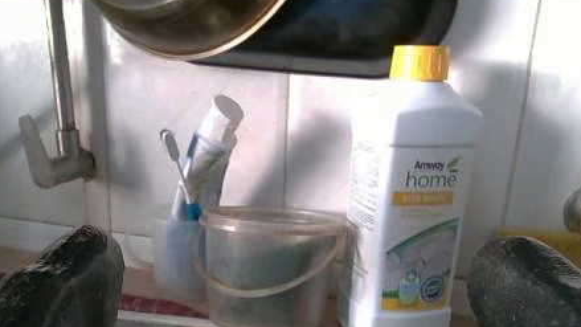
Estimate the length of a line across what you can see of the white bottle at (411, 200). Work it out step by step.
Physical span ≈ 8.3 cm
Edge pixels: (349, 196), (464, 204)
Span in the image = √((464 − 349)² + (204 − 196)²) = 115 px
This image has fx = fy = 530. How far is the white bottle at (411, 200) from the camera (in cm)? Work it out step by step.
Distance = focal length × physical span ÷ span in the image = 530 × 8.3 ÷ 115 = 38.3 cm
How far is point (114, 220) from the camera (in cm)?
56.3
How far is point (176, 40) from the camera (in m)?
0.437
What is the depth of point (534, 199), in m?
0.430
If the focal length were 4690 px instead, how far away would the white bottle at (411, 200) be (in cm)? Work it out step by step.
Distance = focal length × physical span ÷ span in the image = 4690 × 8.3 ÷ 115 = 338.5 cm
